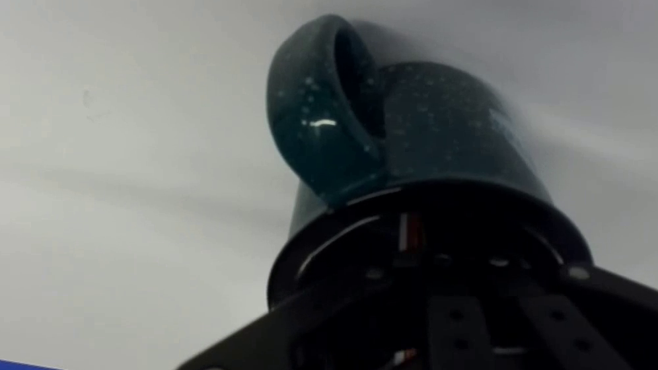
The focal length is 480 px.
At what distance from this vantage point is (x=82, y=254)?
0.279m

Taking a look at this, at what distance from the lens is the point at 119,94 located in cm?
21.4

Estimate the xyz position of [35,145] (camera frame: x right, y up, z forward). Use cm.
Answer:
(-13.7, 1.8, 23.3)

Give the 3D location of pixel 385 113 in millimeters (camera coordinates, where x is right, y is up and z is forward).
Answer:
(18, 23, 156)

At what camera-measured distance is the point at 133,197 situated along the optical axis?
0.250 m

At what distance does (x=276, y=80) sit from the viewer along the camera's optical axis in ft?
0.451

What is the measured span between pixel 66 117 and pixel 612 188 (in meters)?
0.257

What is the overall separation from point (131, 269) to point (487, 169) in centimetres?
22.8

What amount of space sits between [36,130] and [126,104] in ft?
0.155

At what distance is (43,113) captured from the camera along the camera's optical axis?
0.222 m

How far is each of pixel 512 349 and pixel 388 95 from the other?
3.82 inches

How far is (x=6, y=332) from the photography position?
33.1 cm

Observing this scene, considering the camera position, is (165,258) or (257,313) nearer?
(165,258)

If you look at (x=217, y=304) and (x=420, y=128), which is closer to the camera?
(x=420, y=128)

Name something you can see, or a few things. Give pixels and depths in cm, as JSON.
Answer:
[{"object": "mug", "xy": [463, 125], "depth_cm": 14.9}]

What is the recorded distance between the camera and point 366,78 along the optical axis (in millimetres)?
166

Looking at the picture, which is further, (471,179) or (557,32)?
(557,32)

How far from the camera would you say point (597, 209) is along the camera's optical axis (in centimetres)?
23.8
